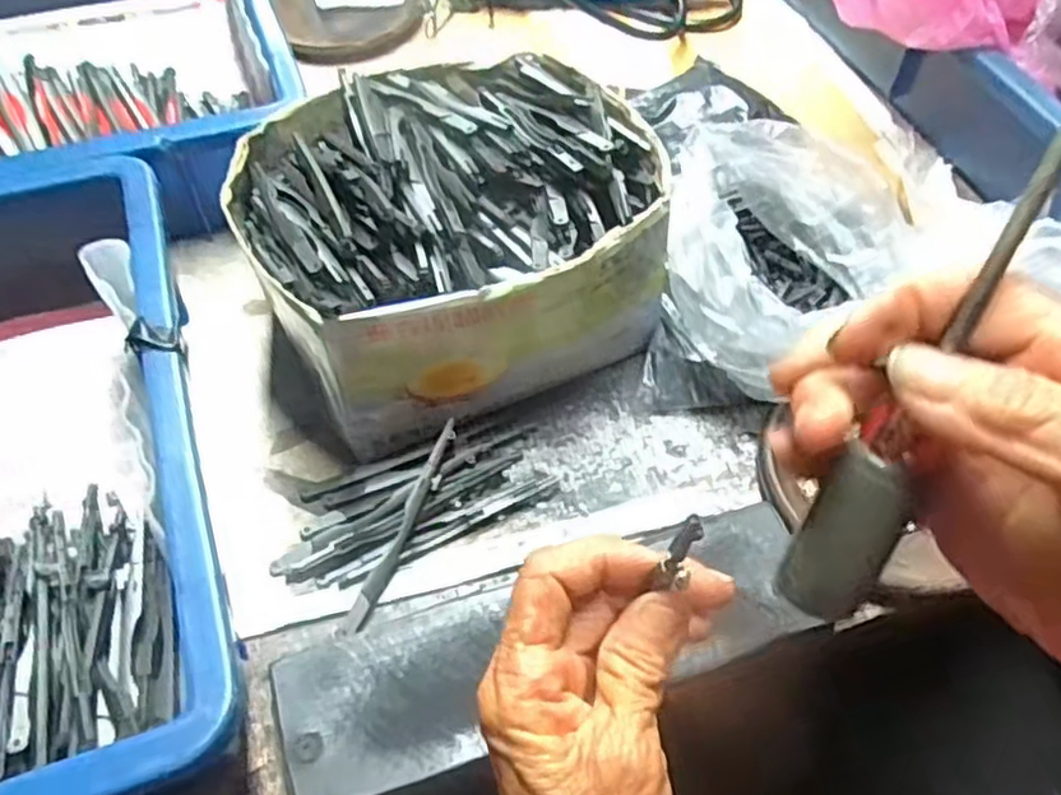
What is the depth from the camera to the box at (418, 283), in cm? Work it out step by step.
Edges: (270, 306), (664, 147)
Actual size across the view: about 20.1 cm
Apparent size = sqrt((664 - 270)^2 + (306 - 147)^2) = 425 px
Focal length: about 820 px
Depth = focal length * actual size / apparent size = 820 * 20.1 / 425 = 38.8 cm
